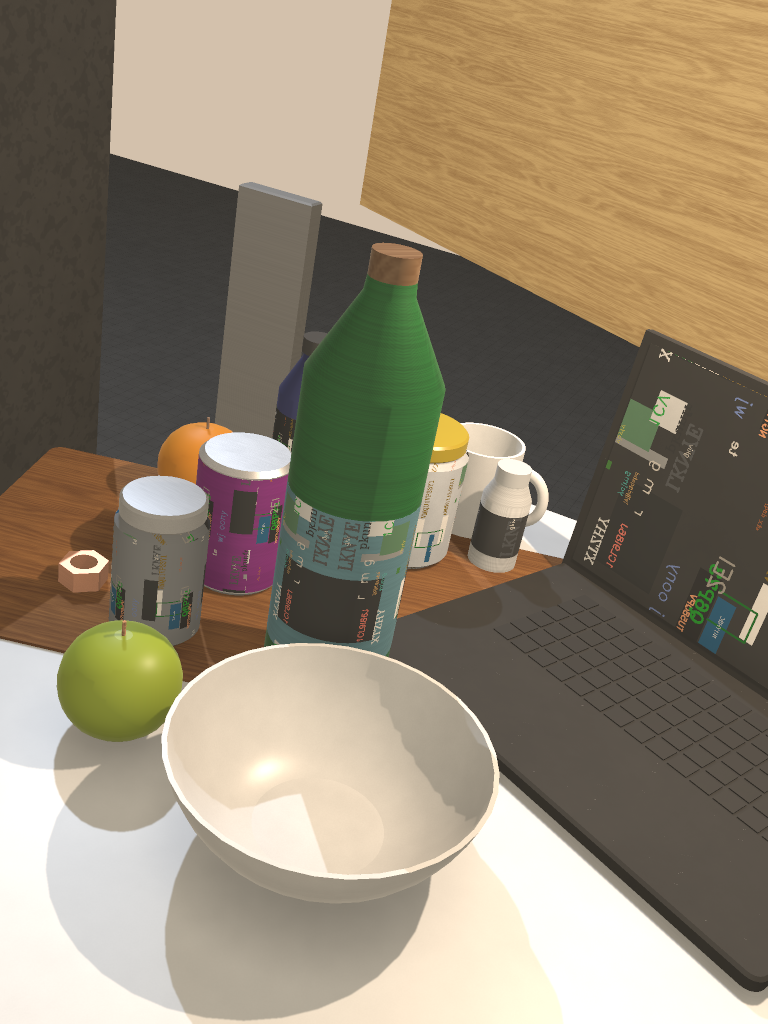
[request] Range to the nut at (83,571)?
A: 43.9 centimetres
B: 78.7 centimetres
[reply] B
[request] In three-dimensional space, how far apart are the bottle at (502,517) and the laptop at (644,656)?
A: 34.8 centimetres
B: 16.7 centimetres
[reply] B
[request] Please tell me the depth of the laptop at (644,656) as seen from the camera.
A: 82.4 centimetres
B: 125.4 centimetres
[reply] A
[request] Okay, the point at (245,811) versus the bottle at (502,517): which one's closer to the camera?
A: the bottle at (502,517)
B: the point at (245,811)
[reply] B
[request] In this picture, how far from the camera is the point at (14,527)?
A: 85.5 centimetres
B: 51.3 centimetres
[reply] A
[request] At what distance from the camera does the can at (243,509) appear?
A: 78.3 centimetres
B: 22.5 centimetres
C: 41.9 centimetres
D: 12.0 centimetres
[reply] A
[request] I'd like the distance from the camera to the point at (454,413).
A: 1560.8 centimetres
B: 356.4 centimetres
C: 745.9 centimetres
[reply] B
